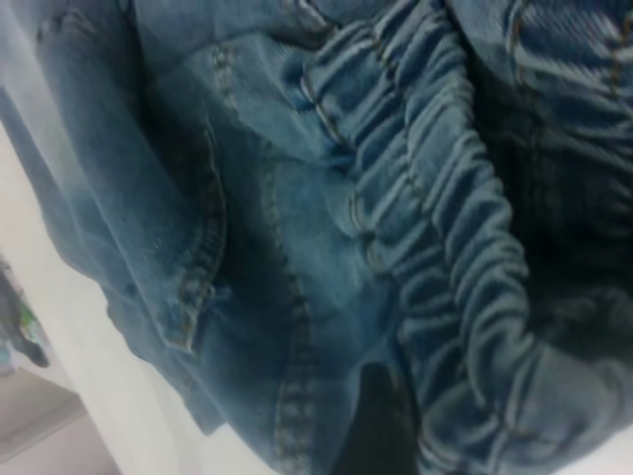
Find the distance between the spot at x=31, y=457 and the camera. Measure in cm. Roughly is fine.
~282 centimeters

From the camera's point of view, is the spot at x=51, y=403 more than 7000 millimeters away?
nope

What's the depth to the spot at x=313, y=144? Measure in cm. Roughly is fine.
~19 centimeters

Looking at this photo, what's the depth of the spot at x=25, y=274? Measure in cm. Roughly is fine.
~80 centimeters

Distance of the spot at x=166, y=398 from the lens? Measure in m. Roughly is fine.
~0.55 meters

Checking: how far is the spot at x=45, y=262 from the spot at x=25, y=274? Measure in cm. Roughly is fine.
~14 centimeters

